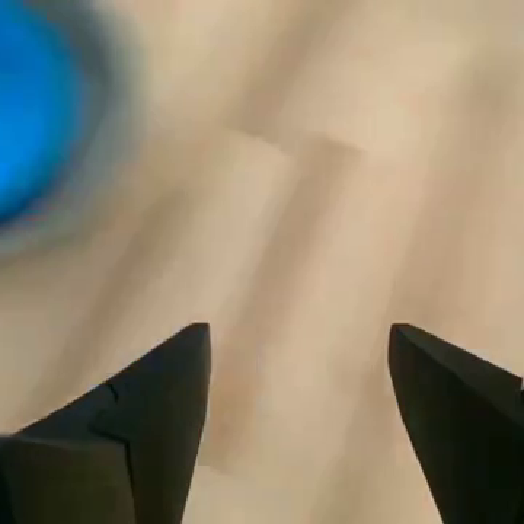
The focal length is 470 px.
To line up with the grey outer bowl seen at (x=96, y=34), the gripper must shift left.
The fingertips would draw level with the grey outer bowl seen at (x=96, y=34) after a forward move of 9 inches.
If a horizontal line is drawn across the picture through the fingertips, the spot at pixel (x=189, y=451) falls below it.
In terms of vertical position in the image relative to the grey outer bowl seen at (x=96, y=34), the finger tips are further down.
